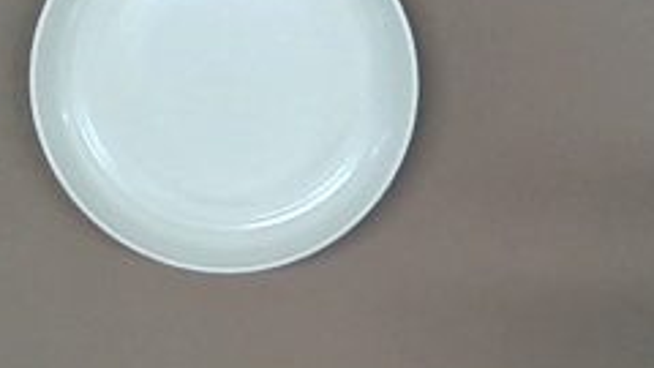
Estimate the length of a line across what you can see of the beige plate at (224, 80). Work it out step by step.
Actual size ~ 20.0 cm
Edges: (28, 83), (418, 83)
Size in the image = 418 - 28 = 390 px
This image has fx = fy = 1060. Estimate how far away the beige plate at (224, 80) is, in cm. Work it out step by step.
Distance from the camera = focal length * actual size / size in the image = 1060 * 20.0 / 390 = 54.4 cm
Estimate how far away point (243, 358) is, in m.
0.593
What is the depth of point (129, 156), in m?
0.566
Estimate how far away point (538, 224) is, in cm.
58.0
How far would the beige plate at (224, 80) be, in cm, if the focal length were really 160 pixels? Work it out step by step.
Distance from the camera = focal length * actual size / size in the image = 160 * 20.0 / 390 = 8.2 cm
